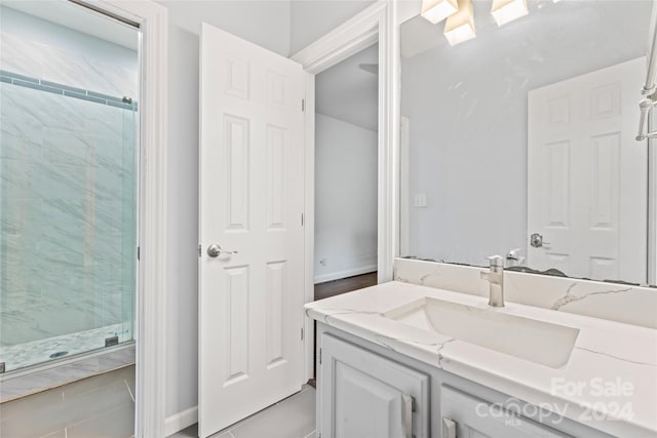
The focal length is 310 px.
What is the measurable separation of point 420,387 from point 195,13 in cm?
199

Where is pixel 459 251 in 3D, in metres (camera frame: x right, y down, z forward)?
(0.53, 0.13, 1.26)

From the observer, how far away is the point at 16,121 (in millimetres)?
2152

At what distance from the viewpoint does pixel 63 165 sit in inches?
91.3

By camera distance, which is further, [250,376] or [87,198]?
[87,198]

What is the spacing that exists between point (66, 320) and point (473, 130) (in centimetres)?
300

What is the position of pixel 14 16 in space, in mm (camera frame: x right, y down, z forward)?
(-2118, -1366, 2094)

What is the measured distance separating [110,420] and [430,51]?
2.48m

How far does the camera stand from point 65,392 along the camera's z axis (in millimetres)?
1947

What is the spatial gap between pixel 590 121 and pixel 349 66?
2.53 metres

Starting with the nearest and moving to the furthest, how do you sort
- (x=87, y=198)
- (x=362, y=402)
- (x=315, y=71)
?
1. (x=362, y=402)
2. (x=315, y=71)
3. (x=87, y=198)

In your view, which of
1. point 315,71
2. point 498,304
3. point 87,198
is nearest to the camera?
point 498,304

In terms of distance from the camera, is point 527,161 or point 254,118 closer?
point 527,161

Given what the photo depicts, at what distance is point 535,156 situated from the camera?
108cm

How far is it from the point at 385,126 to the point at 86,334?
2.66m

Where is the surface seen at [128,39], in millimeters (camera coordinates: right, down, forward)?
(-1566, -1409, 2432)

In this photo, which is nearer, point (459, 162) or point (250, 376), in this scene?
point (459, 162)

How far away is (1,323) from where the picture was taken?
2076mm

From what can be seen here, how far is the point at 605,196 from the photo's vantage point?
0.93 metres

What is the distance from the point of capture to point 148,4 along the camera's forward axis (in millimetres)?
1479

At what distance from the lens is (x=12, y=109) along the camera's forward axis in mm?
2139

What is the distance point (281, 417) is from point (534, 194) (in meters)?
1.65

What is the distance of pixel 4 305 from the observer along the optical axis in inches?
82.4
